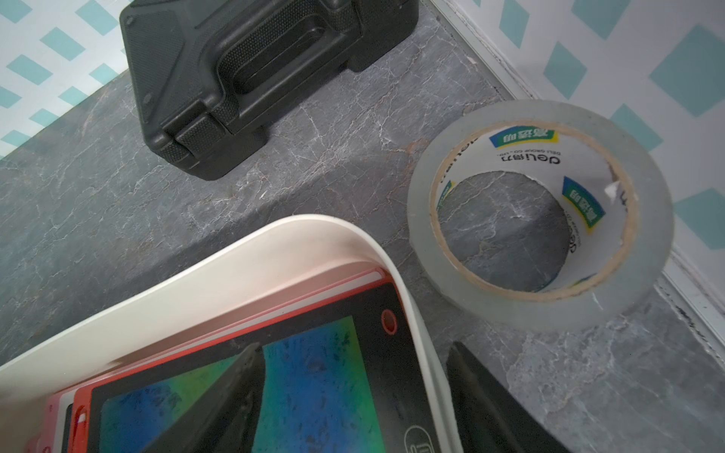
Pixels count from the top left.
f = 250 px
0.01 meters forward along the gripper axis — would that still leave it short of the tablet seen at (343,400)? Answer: Yes.
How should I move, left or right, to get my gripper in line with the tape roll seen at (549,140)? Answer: Right.
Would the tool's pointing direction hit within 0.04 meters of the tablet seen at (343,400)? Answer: No.
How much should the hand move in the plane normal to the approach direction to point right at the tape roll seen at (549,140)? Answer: Right 9.7 centimeters, up 6.4 centimeters.
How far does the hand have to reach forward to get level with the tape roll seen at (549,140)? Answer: 7.0 centimeters.
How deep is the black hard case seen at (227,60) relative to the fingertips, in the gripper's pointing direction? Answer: 16.7 centimeters.
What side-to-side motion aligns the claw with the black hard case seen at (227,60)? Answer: Left 10.3 centimeters.
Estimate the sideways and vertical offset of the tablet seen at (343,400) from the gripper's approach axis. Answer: Left 0.8 centimeters, down 6.3 centimeters.
